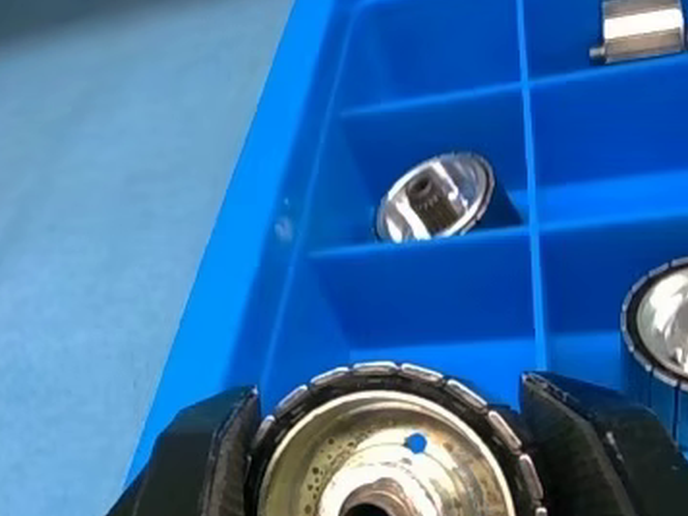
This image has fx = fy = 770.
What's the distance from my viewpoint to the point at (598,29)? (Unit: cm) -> 21.4 centimetres
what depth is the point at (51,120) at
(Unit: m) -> 0.331 metres
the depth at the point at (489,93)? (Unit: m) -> 0.191 metres
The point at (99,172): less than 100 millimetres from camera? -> no
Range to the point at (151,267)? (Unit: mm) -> 242 millimetres
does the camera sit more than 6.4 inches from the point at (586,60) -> yes
